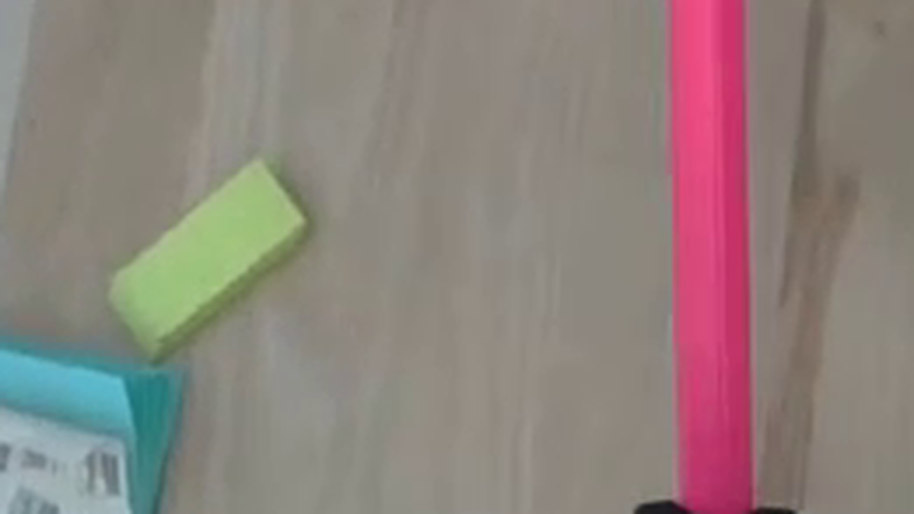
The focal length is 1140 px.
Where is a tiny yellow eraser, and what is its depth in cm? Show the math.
Location: (239, 232)
Edge pixels: (128, 326), (286, 193)
Span in pixels = sqrt((286 - 128)^2 + (326 - 193)^2) = 207 px
Real span: about 4.7 cm
Depth = focal length * real span / span in pixels = 1140 * 4.7 / 207 = 25.9 cm
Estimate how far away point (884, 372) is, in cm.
23.0
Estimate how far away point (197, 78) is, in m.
0.264
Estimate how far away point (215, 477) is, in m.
0.252
